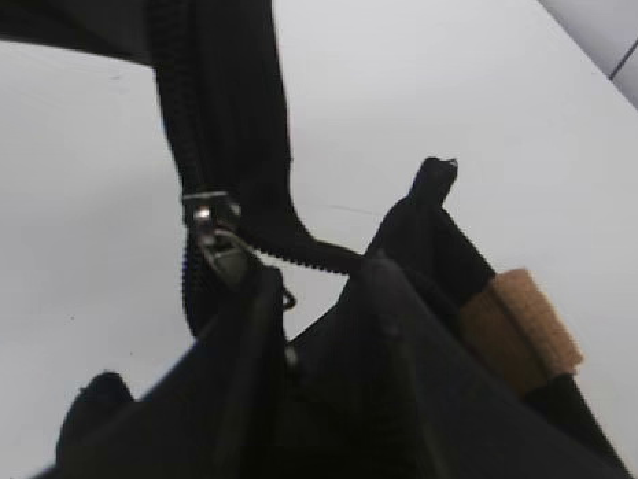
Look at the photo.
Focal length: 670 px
which of point (405, 11) and point (179, 234) does the camera see from farther away
point (405, 11)
Out of point (531, 450) and point (146, 153), which one is the farther away?
point (146, 153)
Which has the lower depth value, point (619, 328) or point (184, 450)?
point (184, 450)
Please estimate how far point (405, 11) lies from point (531, 450).
~45.0 cm
